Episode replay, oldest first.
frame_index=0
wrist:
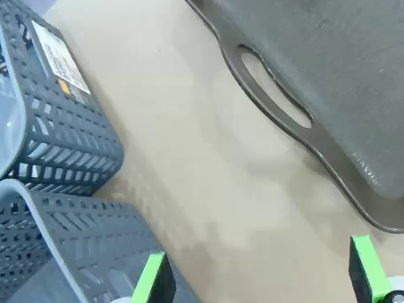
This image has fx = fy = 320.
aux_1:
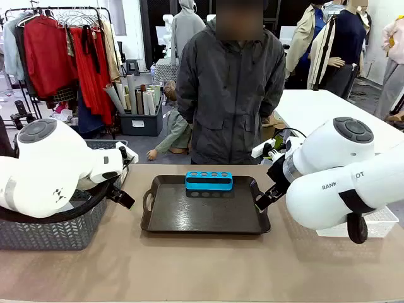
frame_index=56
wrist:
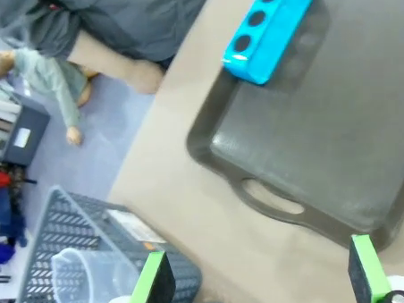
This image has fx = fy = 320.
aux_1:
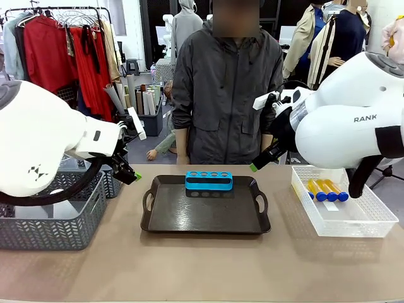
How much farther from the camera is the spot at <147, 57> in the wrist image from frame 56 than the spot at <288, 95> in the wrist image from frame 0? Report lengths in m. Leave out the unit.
0.385
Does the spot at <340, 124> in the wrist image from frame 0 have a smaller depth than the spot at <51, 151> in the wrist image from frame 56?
Yes
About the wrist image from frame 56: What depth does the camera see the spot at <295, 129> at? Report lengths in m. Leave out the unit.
0.380
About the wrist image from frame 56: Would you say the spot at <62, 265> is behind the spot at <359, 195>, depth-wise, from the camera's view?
Yes
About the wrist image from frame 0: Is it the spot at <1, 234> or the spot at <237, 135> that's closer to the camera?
spot at <1, 234>
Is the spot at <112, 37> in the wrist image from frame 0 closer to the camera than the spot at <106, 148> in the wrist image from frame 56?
Yes
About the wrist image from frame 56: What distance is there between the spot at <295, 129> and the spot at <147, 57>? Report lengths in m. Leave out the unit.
0.366
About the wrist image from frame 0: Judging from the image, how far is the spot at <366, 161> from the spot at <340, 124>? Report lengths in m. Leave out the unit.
0.034
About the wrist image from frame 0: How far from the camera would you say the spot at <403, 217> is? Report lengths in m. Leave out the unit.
0.188
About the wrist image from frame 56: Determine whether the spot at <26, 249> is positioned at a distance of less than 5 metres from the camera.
Yes
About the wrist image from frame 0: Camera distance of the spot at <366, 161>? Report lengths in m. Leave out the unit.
0.218
